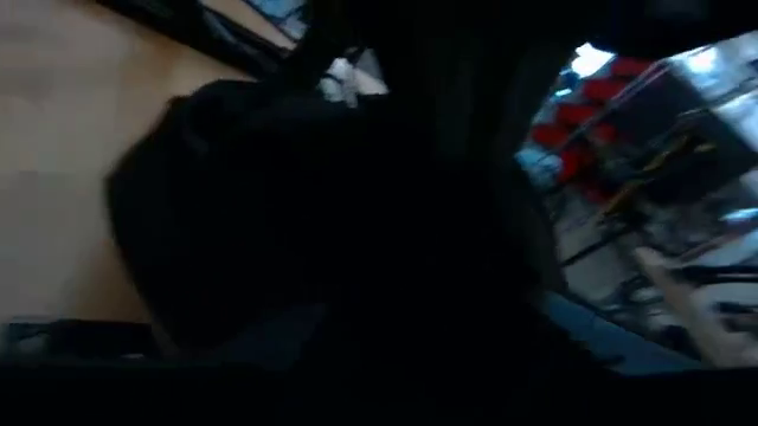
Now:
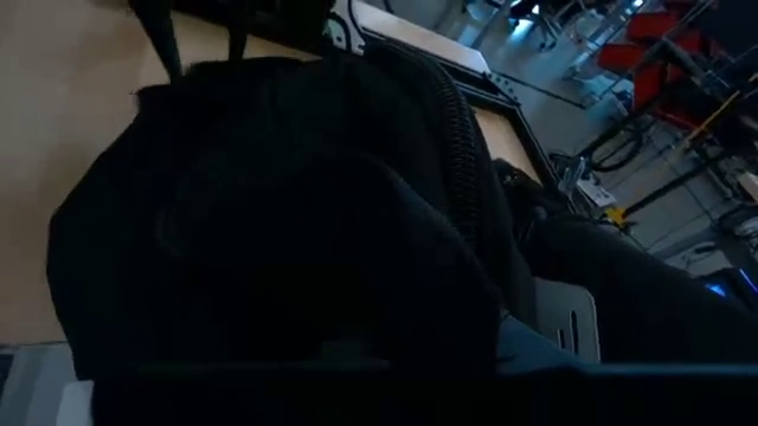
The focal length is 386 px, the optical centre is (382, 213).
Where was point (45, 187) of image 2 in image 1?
[99, 190]
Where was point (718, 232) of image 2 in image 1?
[622, 297]
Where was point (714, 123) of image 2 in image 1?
[620, 203]
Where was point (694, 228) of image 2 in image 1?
[603, 292]
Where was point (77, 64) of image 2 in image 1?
[123, 88]
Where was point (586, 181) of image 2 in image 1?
hidden
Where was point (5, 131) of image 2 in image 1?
[67, 139]
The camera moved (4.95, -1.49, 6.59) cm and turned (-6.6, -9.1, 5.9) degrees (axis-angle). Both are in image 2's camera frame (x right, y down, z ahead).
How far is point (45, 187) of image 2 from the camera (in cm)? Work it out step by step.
In image 1: (99, 190)
Lens distortion: small
With the camera's turn undone = (99, 190) rotated by (6.6, 9.1, -5.9) degrees = (179, 173)
Disparity in x = 179 - 45 = 134 px
Pixels from centre = 179 - 382 = -203 px
Depth = (focal length * move right - pixels from centre * move ahead) / disparity = (386 * 4.95 - (-203) * 6.59) / 134 = (1910.7 - (-1337.77)) / 134 = 3248.47 / 134 = 24.2 cm
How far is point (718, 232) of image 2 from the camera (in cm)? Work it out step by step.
In image 1: (622, 297)
Lens distortion: small
With the camera's turn undone = (622, 297) rotated by (6.6, 9.1, -5.9) degrees = (718, 228)
Disparity in y = 228 - 232 = -4 px, too small to triangulate
Depth by eye ~ 216.2 cm
